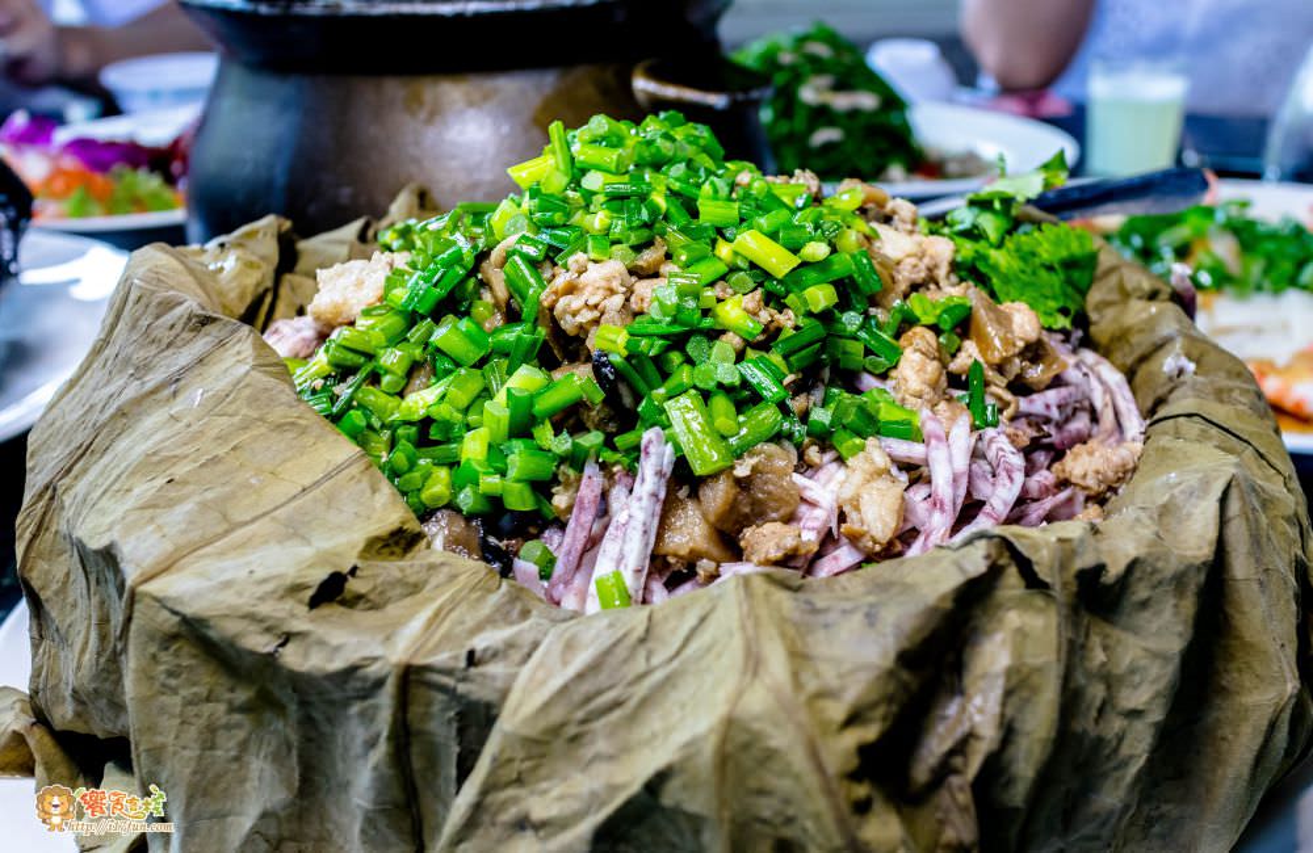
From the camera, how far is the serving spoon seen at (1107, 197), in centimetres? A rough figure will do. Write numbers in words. seventy centimetres
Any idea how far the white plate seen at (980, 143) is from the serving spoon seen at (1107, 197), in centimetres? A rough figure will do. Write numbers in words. thirty-six centimetres
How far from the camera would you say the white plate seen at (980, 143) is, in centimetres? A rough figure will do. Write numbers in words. one hundred five centimetres
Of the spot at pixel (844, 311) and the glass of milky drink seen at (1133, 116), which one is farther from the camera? the glass of milky drink seen at (1133, 116)
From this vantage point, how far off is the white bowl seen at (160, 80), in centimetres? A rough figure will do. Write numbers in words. one hundred twenty-six centimetres
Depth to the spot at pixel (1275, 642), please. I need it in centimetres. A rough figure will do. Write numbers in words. fifty-three centimetres
